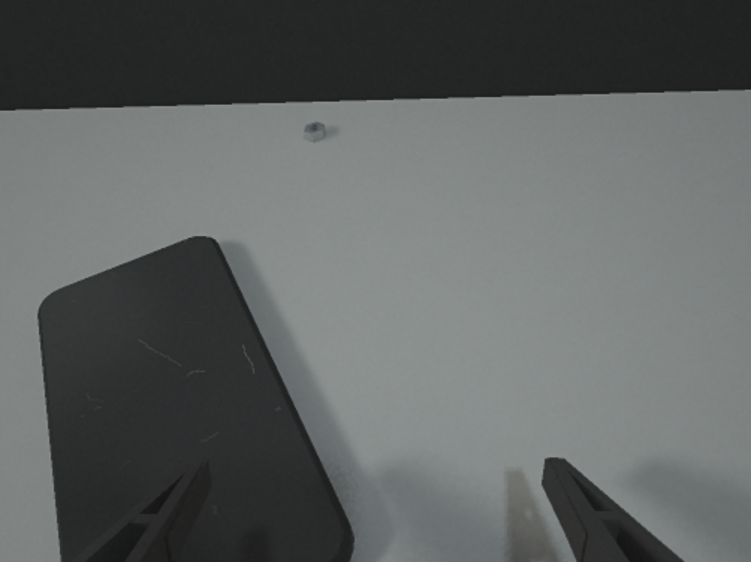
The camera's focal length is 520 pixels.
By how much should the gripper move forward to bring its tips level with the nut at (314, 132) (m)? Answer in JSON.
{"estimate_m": 0.174}

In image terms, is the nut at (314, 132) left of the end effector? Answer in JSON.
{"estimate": true}

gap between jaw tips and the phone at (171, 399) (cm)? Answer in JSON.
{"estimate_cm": 7.7}

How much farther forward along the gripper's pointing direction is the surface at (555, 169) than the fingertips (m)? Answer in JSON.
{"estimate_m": 0.133}

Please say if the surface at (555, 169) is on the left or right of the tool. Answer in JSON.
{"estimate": "right"}

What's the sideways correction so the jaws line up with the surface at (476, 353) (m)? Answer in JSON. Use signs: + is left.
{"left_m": -0.033}

